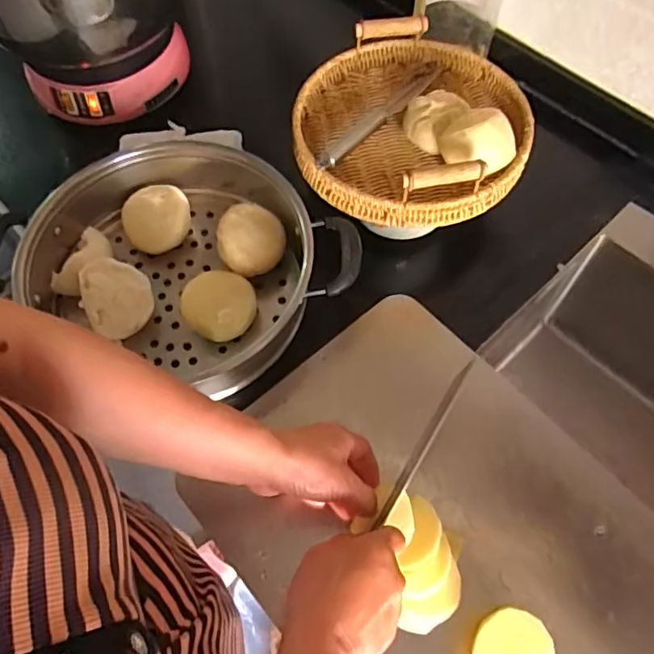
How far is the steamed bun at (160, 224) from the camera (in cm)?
60.8
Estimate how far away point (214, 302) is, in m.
0.538
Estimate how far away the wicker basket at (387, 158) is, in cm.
55.9
